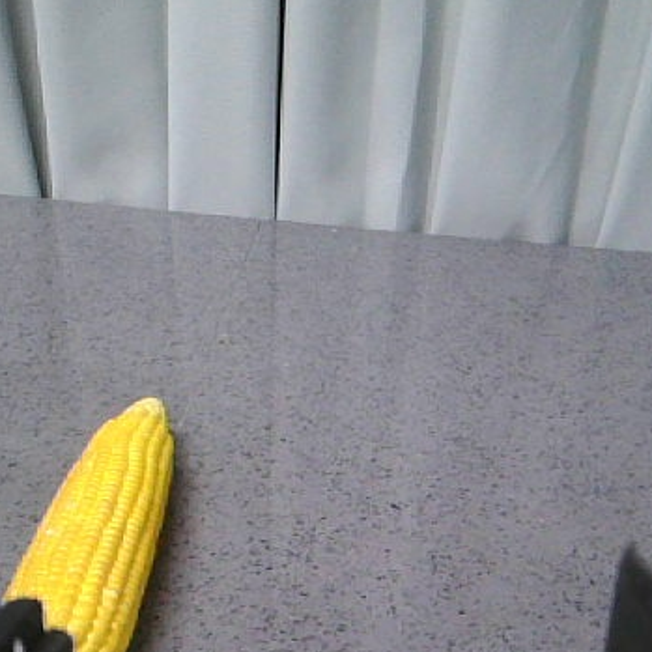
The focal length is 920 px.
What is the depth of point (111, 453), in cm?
42.1
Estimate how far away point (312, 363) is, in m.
0.585
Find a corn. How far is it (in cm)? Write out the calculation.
Location: (101, 538)
Endpoints: (43, 516), (154, 566)
Size in the image = √((154 − 43)² + (566 − 516)²) = 122 px
Real size ≈ 5.0 cm
Distance from the camera = focal length × real size ÷ size in the image = 920 × 5.0 ÷ 122 = 37.7 cm
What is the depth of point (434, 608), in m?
0.411
